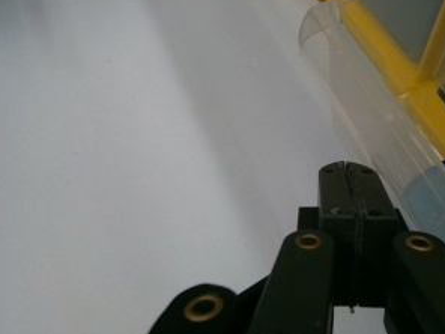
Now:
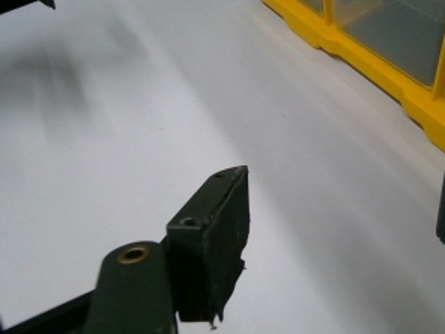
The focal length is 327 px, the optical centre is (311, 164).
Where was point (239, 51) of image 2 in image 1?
out of view
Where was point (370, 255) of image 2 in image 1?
hidden
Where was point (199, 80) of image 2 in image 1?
[158, 4]
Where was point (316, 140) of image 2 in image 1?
[282, 100]
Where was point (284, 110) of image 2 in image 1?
[252, 57]
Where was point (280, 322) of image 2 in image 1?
hidden
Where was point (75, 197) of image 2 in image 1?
[9, 133]
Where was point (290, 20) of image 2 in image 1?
out of view
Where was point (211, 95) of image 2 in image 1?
[170, 26]
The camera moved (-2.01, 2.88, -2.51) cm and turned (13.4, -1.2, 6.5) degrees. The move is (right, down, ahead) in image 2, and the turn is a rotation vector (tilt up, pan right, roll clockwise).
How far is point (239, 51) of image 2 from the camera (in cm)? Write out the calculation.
Match in image 1: out of view, so can't triangulate
Depth by eye: about 32.1 cm
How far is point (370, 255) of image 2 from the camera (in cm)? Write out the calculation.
Match in image 1: hidden, so can't triangulate
Depth by eye: about 18.9 cm
